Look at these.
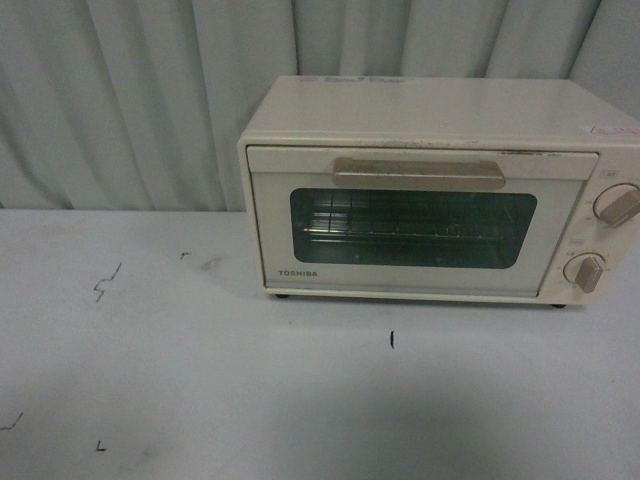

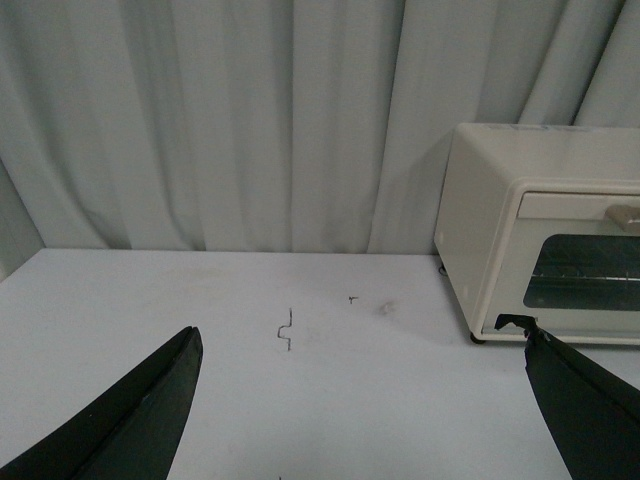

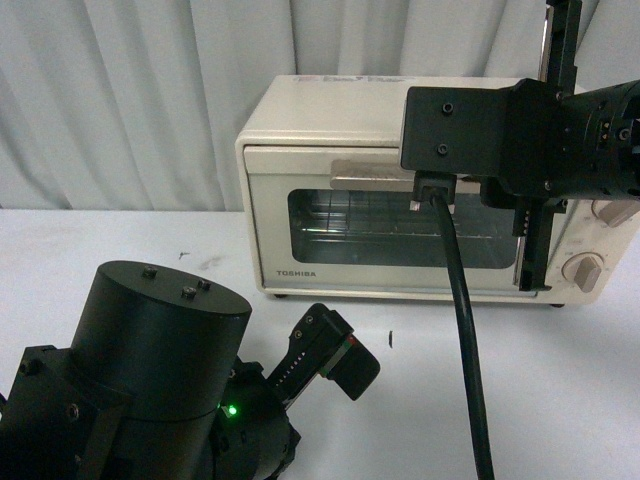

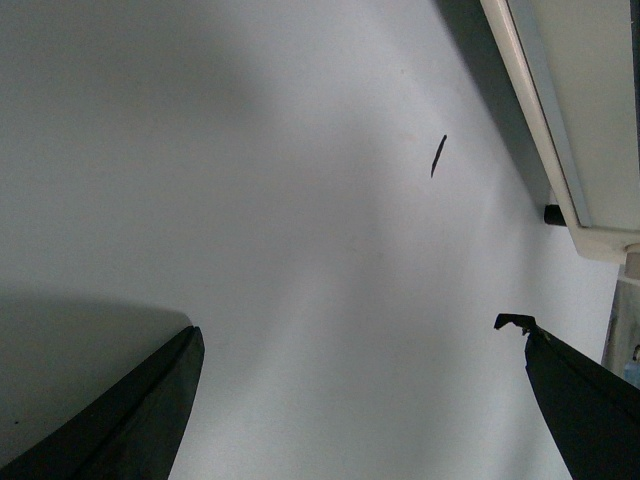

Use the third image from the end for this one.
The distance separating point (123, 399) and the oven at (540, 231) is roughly 0.37 metres.
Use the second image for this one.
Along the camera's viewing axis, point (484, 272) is 0.40 metres out.
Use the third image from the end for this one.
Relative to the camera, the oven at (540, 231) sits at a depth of 0.36 metres.
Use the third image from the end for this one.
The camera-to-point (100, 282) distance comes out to 0.55 metres.
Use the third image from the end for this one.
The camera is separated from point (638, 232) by 0.33 metres.
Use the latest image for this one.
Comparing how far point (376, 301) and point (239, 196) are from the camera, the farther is point (376, 301).
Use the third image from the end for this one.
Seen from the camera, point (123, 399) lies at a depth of 0.07 metres.
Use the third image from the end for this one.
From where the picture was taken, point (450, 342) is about 0.46 metres away.
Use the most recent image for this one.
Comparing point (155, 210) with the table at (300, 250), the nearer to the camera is point (155, 210).
